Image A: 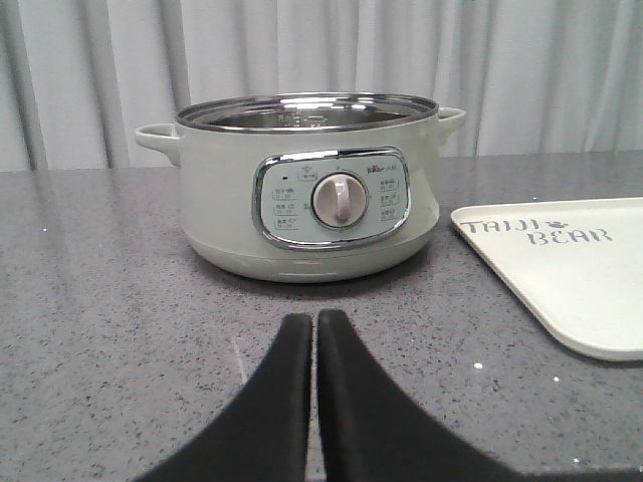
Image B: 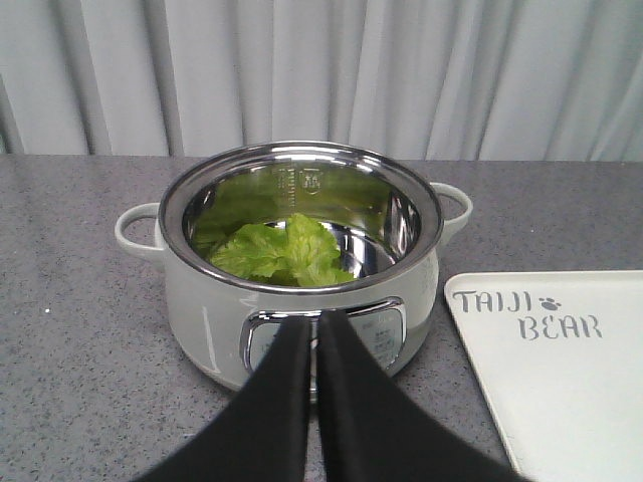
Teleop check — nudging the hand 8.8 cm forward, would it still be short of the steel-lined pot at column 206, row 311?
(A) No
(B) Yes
B
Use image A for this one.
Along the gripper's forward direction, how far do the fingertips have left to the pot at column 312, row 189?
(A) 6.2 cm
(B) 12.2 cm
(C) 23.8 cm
C
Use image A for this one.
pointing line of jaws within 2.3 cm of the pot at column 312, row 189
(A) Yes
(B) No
B
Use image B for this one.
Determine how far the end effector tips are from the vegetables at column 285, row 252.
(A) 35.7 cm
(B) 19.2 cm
A
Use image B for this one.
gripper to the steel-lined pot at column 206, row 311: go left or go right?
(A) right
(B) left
B
